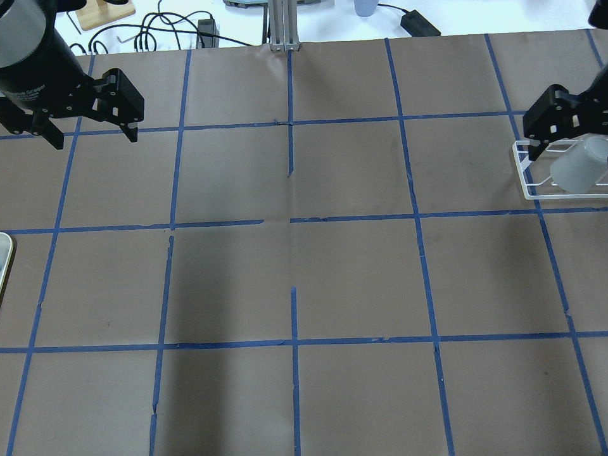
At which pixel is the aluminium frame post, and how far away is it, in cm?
(283, 14), 97.1 cm
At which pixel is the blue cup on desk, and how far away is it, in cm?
(365, 8), 118.5 cm
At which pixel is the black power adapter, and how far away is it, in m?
(415, 25), 1.155 m
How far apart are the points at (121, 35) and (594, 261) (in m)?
1.255
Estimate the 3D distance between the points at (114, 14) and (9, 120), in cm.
94.2
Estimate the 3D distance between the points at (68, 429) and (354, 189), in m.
0.677
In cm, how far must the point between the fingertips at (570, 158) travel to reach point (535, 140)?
6.5
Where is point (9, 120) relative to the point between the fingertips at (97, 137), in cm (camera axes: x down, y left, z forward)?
-0.5, 6.6, -6.7
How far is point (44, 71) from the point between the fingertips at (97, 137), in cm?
15.5
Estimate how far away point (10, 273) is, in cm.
87.0
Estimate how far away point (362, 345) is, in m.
0.775
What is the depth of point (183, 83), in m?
1.044
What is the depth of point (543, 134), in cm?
48.7
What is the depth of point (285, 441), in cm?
71.8
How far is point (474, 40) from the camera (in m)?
1.047
